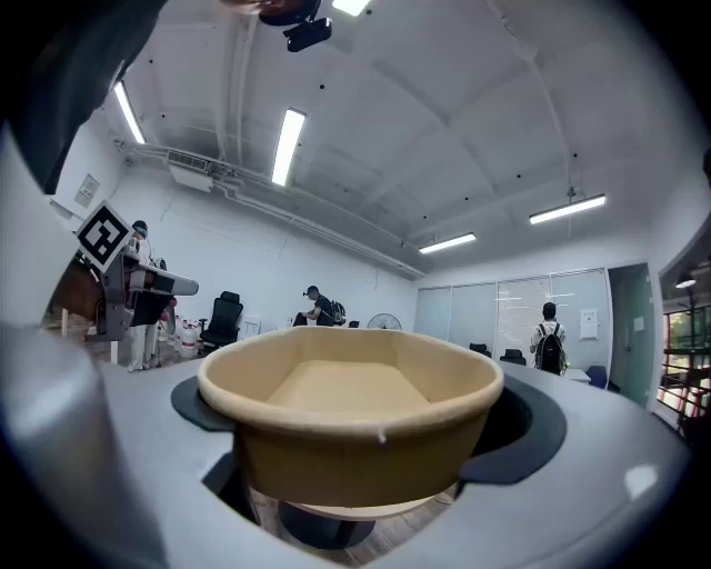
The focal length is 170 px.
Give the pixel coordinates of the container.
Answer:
[351,418]

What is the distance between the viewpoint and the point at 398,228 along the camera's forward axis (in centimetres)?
452.0

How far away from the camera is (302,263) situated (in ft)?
11.617

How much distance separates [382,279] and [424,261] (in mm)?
1666

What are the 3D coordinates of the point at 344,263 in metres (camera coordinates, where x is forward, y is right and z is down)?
(4.062, -0.266, -0.397)

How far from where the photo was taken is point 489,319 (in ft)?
9.919

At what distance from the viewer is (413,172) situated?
8.930 feet

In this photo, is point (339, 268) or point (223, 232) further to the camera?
point (339, 268)

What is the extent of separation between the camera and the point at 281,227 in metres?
3.420

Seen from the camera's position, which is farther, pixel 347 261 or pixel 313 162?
pixel 347 261

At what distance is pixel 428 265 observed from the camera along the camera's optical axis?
16.304 ft

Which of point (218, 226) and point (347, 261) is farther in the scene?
point (347, 261)

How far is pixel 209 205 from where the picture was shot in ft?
8.760

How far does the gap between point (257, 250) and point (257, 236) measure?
32.1 cm

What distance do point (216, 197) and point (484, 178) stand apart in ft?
17.366

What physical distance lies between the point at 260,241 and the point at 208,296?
4.855 ft

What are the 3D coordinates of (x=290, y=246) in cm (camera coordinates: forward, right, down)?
(346.3, -141.7, -73.8)

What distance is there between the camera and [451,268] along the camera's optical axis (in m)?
4.226
